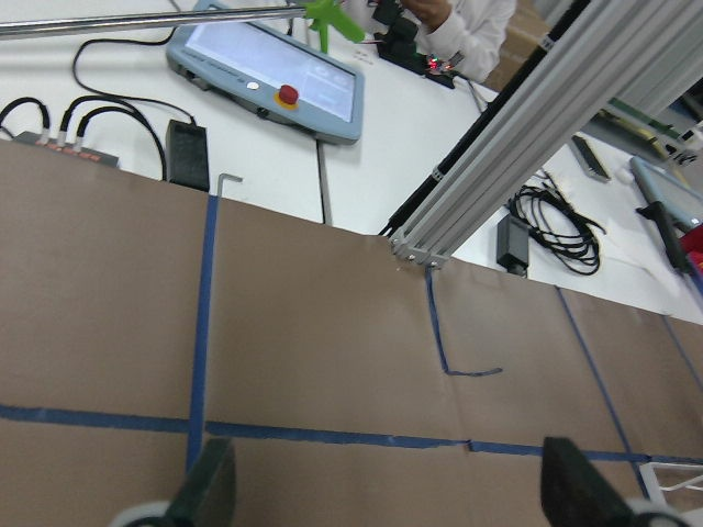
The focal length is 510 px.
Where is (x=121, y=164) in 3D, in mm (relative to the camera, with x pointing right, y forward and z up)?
(-257, 563, 112)

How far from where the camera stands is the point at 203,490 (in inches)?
4.58

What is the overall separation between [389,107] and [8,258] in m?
0.729

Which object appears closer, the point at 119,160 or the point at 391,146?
the point at 119,160

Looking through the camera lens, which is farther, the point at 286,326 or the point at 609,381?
the point at 609,381

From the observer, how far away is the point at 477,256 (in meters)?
0.806

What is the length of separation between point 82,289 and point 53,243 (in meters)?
0.047

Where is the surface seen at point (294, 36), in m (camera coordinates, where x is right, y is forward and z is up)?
(-0.107, 0.915, 0.411)

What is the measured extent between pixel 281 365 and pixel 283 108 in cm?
43.2

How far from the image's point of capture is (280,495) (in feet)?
1.218

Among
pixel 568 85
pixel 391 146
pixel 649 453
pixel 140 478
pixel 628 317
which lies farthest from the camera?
pixel 391 146

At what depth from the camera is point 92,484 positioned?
320 millimetres

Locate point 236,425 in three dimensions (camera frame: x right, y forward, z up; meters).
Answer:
(-0.089, 0.386, -0.121)

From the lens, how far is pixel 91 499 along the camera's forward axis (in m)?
0.316

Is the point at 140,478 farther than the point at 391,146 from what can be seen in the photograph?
No

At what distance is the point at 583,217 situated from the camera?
1.037 metres

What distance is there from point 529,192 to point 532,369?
0.509 m

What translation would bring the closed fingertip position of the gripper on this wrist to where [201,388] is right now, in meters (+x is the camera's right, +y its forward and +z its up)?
(-0.129, 0.229, -0.036)

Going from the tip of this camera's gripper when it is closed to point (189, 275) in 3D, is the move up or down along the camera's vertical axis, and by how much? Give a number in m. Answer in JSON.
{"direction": "up", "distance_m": 0.049}

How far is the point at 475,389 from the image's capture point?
0.527 m

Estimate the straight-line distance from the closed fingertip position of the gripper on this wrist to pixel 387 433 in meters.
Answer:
0.299

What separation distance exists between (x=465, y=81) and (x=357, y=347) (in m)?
0.933

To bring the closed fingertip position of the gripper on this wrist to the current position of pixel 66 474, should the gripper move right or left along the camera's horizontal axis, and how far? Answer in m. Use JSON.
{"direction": "left", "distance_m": 0.192}

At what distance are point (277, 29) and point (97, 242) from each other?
0.629 m

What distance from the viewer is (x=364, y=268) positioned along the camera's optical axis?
54.9 cm

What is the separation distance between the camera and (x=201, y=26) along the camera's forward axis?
759mm

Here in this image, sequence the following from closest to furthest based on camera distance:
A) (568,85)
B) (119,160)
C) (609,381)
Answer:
(568,85) < (119,160) < (609,381)
